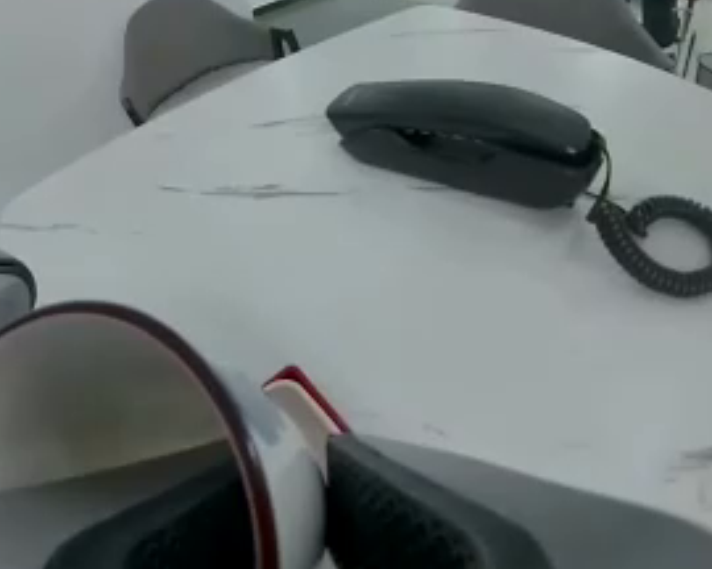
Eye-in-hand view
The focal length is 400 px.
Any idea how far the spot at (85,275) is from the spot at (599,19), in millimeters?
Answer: 914 millimeters
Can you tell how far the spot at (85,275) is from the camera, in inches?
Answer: 11.1 inches
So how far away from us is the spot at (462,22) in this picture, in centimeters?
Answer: 48.6 centimeters
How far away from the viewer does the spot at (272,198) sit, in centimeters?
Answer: 30.2 centimeters
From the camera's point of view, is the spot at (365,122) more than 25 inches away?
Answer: no
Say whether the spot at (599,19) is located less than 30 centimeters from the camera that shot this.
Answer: no
